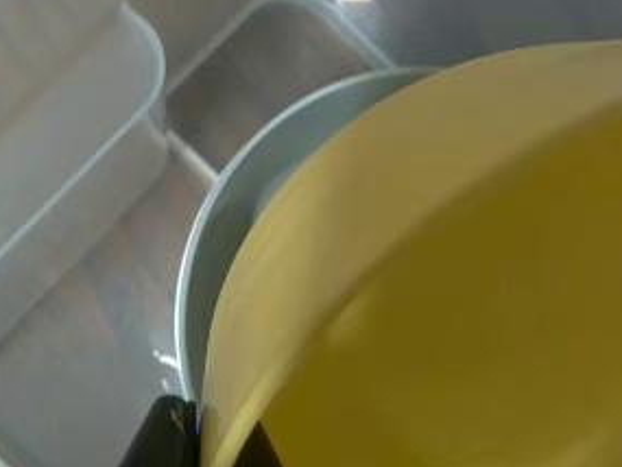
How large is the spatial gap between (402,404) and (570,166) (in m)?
0.053

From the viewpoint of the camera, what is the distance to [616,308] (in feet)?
0.474

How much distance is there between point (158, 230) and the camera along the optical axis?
0.216 metres

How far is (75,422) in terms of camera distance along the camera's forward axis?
0.673 ft

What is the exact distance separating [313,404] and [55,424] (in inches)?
4.20

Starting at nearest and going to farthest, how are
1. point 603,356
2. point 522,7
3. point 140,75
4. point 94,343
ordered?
1. point 140,75
2. point 603,356
3. point 94,343
4. point 522,7

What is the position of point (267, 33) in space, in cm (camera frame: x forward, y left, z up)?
(23.1, 1.5, 6.6)

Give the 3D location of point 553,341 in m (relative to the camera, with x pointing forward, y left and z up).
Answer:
(0.145, -0.045, -0.020)

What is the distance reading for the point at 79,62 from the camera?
11.4 centimetres

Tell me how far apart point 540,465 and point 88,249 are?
133mm

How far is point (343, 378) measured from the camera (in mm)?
134

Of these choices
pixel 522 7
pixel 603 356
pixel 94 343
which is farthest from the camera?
pixel 522 7

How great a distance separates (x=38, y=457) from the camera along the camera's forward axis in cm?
20.1

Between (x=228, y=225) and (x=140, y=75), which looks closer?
(x=140, y=75)

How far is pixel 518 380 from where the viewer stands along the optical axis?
0.147 metres

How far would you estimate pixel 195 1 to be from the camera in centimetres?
22.5

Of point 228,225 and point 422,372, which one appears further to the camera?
point 228,225

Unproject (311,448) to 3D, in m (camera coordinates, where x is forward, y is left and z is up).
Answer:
(0.135, 0.001, -0.040)

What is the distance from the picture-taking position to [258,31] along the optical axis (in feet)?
0.757

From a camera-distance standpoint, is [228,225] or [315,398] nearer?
[315,398]

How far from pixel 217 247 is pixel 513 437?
73 millimetres

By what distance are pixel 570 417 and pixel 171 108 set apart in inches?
5.51

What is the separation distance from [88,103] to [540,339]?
95 mm
